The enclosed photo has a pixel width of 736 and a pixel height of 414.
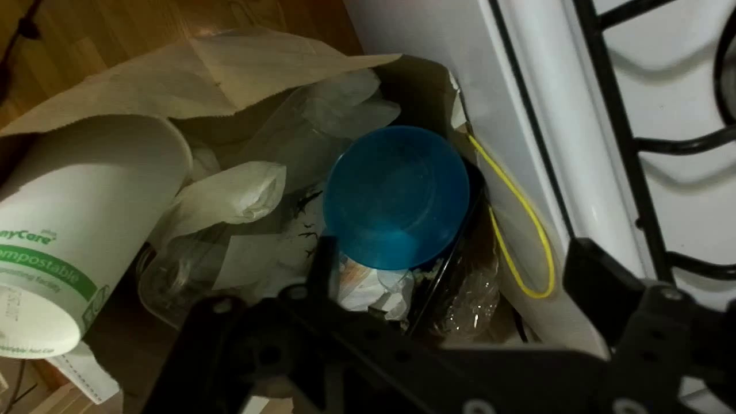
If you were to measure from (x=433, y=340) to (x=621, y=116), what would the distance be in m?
0.256

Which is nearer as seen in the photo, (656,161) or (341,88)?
(656,161)

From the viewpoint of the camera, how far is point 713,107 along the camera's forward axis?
217 mm

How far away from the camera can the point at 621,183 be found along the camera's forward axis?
0.202 metres

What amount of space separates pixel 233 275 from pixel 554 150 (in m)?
0.270

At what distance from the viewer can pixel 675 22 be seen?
0.206 meters

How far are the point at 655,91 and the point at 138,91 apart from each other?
271mm

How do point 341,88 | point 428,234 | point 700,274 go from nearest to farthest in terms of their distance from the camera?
point 700,274, point 341,88, point 428,234

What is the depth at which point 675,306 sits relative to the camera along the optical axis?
109 millimetres

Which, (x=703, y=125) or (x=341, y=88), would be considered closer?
(x=703, y=125)

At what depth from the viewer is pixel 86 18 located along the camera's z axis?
1041 mm

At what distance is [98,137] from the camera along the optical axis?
233 mm

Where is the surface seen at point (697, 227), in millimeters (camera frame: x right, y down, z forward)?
(181, 11, 234)

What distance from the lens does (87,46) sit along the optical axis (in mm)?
1058

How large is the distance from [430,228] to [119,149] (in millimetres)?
243

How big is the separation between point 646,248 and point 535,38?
0.380 ft

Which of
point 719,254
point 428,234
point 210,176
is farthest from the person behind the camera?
point 428,234

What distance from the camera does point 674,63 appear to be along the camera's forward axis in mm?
211

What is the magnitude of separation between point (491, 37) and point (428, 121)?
0.562ft

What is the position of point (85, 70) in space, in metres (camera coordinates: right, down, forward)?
(-0.725, -0.352, 1.075)

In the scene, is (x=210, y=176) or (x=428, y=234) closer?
(x=210, y=176)

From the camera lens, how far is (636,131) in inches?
8.46

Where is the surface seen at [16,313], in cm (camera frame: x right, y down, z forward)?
(-15.9, 4.7, 19.0)
